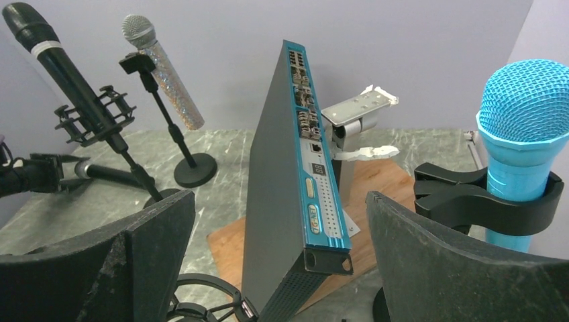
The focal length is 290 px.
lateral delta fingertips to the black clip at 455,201 About 13.4 centimetres right, I think.
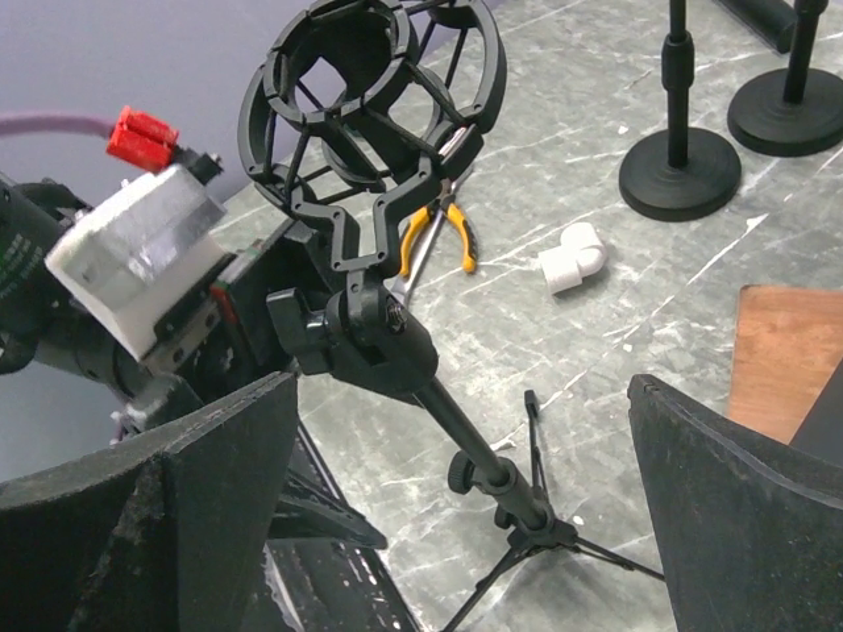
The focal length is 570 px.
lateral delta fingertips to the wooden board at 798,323 About 24.1 centimetres right, I think.
